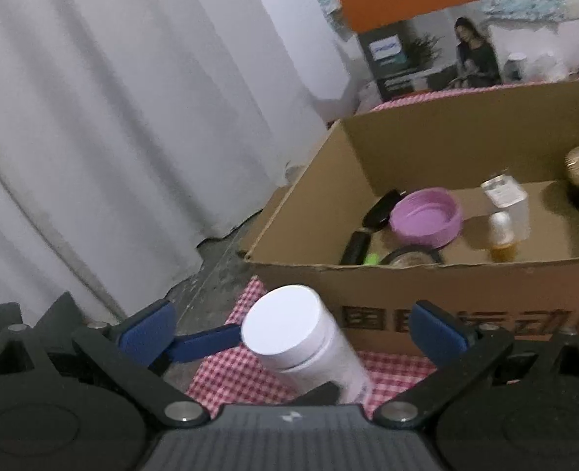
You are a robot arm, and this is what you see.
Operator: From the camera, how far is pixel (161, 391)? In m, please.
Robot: I'd estimate 0.063 m.
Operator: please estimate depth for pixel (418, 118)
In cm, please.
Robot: I'd say 35.0 cm.
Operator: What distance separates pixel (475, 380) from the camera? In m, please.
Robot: It's 0.066 m away.
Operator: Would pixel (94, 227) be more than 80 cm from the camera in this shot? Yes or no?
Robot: Yes
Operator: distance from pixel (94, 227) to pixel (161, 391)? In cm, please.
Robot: Around 114.7 cm.
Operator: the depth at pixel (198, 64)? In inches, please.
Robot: Roughly 50.2 in.
